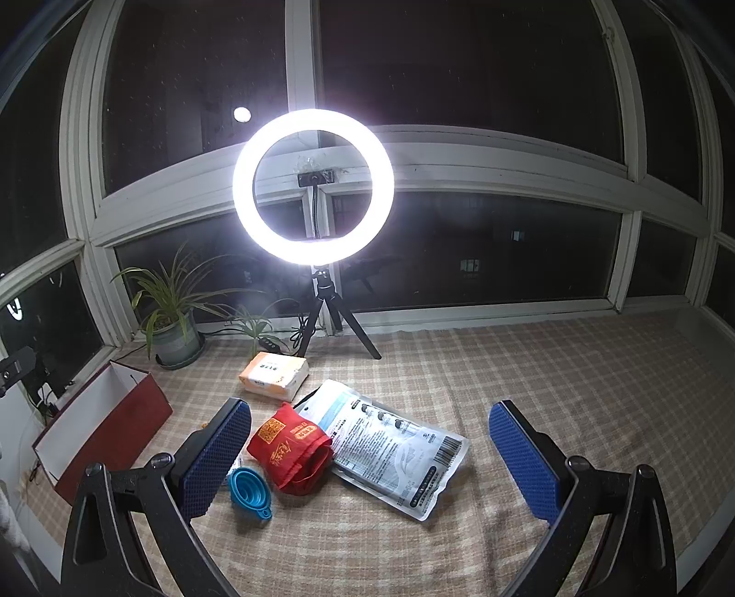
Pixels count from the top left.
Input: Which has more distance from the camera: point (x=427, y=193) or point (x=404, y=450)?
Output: Point (x=427, y=193)
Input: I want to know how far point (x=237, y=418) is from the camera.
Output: 3.7 inches
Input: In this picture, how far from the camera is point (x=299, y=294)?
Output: 27.4 inches
